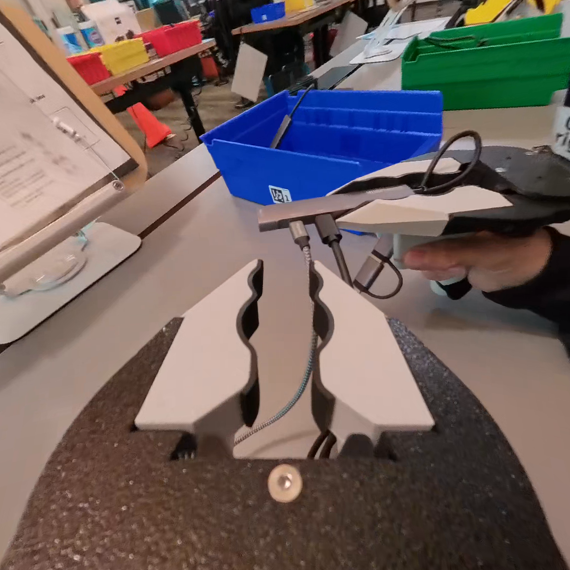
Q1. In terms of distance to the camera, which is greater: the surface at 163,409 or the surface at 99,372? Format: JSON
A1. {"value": "surface at 99,372"}

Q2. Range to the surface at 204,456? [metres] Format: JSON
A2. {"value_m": 0.06}

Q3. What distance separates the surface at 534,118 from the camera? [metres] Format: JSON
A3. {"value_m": 0.50}

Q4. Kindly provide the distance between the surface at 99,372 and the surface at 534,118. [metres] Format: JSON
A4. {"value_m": 0.78}

